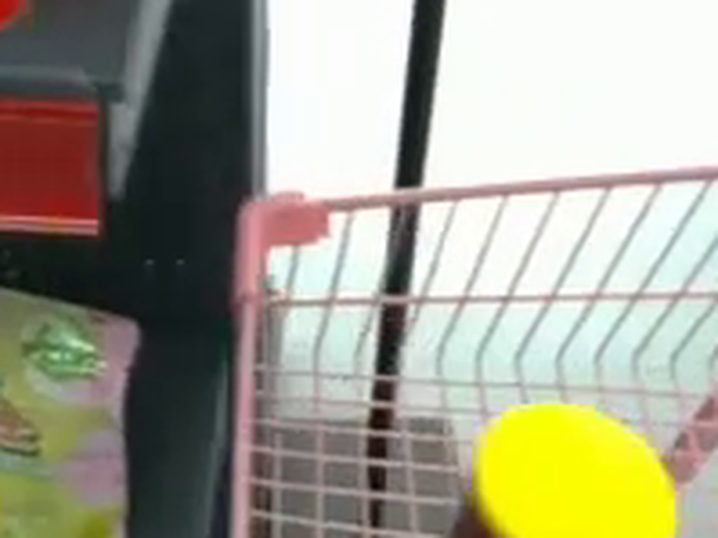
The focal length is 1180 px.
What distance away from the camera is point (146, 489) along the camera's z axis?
721 millimetres

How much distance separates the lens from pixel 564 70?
7.057ft

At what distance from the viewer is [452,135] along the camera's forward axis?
2018 millimetres

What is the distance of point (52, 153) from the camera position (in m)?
0.351

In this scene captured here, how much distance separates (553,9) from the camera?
2.264 meters

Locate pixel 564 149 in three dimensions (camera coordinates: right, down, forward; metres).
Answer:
(0.322, -0.188, 2.015)

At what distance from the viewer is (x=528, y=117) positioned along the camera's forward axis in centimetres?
206.8

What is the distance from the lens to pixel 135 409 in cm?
75.8

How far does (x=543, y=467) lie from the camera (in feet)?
1.320

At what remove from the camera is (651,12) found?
227.9 cm
